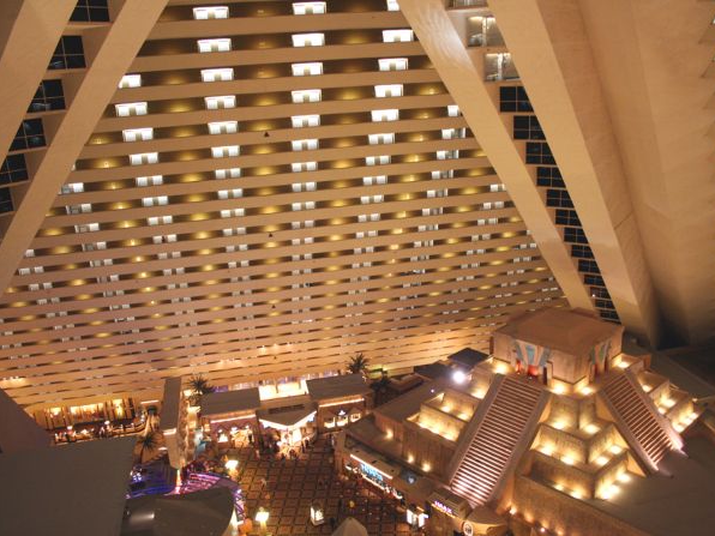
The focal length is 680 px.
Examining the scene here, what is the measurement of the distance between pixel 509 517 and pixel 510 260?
15.9 meters

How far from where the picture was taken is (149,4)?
22.5 m

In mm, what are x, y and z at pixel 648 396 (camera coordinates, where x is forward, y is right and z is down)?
(31331, 13515, 5963)

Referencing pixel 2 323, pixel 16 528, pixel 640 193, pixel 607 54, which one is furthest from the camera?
pixel 2 323

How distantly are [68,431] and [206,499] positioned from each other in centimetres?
1808

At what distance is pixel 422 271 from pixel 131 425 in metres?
19.9

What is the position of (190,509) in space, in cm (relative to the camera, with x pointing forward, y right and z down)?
(2638, -640, 924)

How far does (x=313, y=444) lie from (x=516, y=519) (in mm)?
13138

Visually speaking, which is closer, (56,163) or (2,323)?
(56,163)

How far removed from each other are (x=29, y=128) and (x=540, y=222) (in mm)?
23011

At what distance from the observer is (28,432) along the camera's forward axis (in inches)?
1295

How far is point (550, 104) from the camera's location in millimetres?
26157

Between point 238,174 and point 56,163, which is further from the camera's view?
point 238,174

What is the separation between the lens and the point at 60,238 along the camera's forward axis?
112ft

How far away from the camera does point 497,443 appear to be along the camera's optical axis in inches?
1187

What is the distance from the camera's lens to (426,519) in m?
30.0

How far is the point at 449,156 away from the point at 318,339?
45.5 feet

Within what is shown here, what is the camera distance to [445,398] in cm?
3369

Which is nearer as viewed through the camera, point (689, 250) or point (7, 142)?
point (7, 142)

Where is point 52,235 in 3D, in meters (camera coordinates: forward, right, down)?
(34.07, -15.00, -1.59)

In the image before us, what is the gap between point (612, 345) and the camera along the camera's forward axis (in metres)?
31.9

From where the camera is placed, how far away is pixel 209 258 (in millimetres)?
36227

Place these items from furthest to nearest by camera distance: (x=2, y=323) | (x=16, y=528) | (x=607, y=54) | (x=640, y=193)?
(x=2, y=323), (x=640, y=193), (x=607, y=54), (x=16, y=528)
